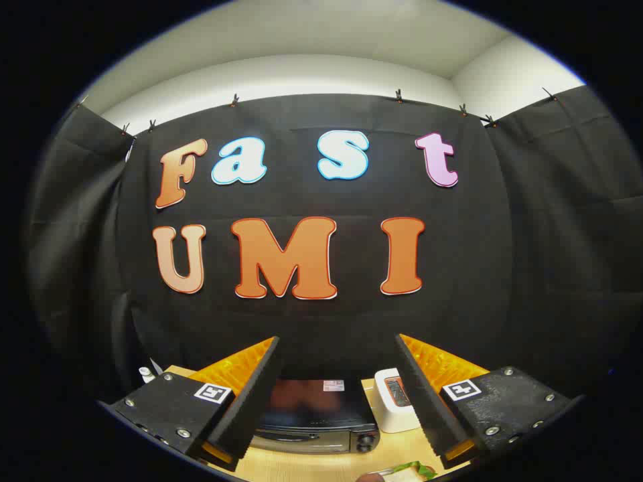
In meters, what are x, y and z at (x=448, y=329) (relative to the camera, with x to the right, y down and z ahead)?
(0.495, 0.398, 0.691)

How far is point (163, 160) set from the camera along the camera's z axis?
2.425 ft

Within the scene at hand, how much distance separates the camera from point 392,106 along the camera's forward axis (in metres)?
0.750

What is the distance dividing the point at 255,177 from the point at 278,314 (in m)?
0.553

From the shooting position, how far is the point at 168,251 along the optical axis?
0.722 meters

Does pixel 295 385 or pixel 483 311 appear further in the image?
pixel 483 311

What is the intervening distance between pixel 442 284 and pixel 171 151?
130.3 cm

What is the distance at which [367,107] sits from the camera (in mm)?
749

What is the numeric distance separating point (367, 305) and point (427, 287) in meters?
0.233

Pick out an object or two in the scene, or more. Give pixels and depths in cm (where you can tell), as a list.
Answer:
- white appliance (394, 402): 34.1 cm
- toaster oven (315, 418)

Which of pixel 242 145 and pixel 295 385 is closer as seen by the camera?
pixel 295 385

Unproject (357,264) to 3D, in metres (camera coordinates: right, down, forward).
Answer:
(0.117, 0.089, 0.707)

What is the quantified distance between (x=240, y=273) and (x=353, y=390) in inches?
21.18

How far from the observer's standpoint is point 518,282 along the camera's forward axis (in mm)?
650

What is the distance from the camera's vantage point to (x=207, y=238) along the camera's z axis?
28.08 inches

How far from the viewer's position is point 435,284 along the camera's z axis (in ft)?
2.310

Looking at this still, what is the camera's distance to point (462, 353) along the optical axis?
676 millimetres
